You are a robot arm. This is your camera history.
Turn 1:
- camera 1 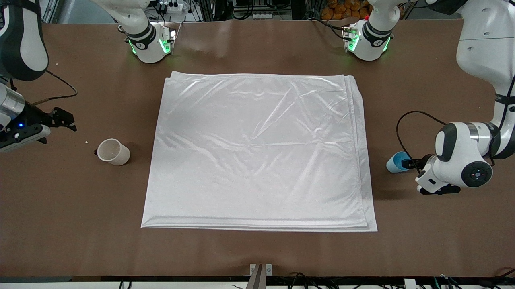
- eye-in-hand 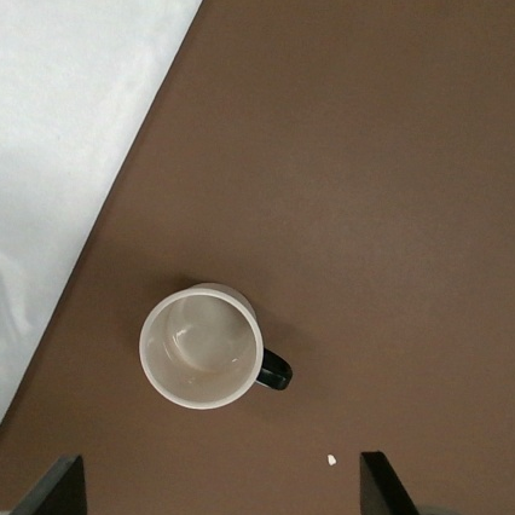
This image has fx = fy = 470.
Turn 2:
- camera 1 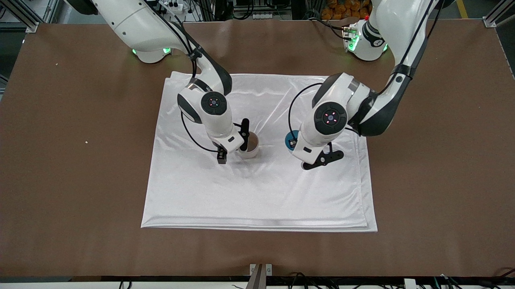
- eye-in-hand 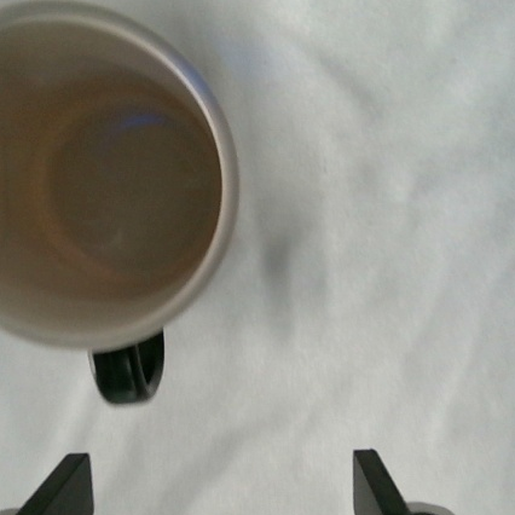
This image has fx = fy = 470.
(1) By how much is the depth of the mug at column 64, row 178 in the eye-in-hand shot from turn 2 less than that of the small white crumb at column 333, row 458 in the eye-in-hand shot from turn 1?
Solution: 250 mm
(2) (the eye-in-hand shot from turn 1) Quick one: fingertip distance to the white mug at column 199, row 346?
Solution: 282 mm
